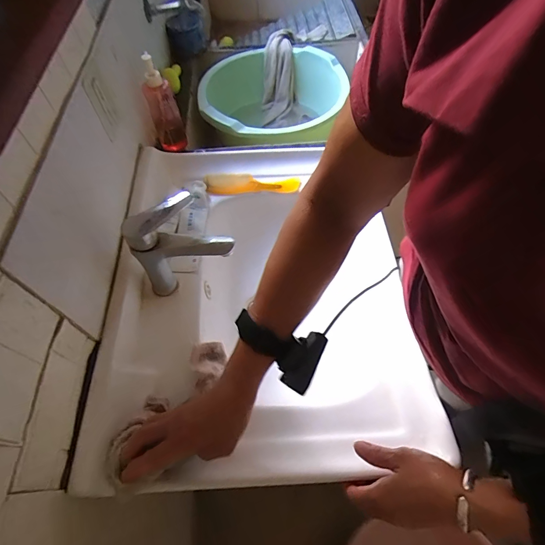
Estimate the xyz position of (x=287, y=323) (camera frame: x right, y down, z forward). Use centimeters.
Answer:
(1.7, 5.6, 37.3)

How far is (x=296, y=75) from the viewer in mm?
1012

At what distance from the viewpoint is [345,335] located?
1.723ft

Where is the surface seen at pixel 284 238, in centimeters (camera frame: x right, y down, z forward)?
(1.2, -3.4, 34.8)

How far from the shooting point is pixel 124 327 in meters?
0.496

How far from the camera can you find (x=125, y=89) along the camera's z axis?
62.6 centimetres

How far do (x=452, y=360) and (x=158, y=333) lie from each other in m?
0.401

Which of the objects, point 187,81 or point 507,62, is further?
point 187,81

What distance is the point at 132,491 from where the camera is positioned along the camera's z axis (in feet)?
1.272

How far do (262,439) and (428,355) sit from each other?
0.234m

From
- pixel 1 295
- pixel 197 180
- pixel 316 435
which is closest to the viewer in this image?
pixel 1 295

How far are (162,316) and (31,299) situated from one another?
207 millimetres

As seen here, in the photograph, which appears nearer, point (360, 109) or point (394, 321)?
point (360, 109)

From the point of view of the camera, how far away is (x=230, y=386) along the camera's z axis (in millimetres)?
370

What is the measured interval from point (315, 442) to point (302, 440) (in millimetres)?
17

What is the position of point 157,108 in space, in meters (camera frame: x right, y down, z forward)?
(-0.228, -0.326, 0.672)

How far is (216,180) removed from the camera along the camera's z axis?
0.691m

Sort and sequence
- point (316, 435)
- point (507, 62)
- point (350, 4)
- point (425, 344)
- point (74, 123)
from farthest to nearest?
point (350, 4), point (74, 123), point (316, 435), point (425, 344), point (507, 62)

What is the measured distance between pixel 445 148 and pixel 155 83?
2.099ft

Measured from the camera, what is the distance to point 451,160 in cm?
18.4

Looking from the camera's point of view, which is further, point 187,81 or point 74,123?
point 187,81

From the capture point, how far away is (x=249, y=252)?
0.681 meters

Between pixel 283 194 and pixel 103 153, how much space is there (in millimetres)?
332
